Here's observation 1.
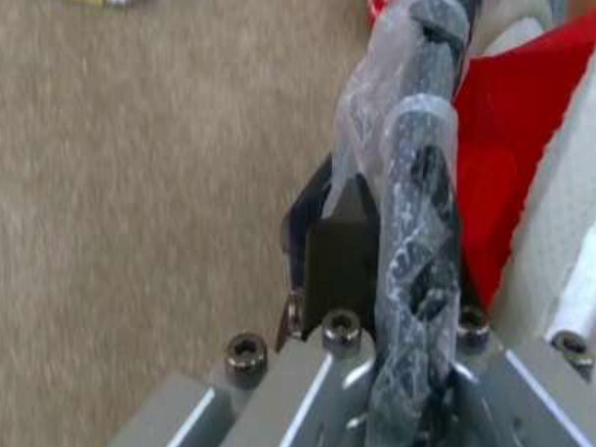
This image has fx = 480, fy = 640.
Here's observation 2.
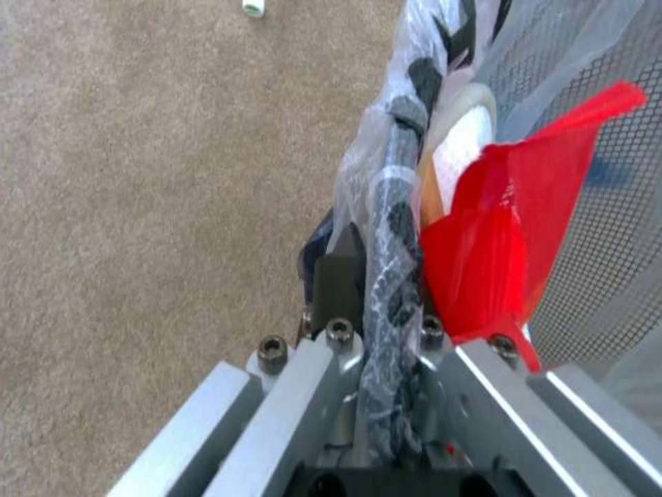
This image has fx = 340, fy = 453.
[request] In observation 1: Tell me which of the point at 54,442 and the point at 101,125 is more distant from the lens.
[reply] point at 101,125
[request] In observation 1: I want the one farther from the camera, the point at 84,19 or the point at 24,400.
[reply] point at 84,19
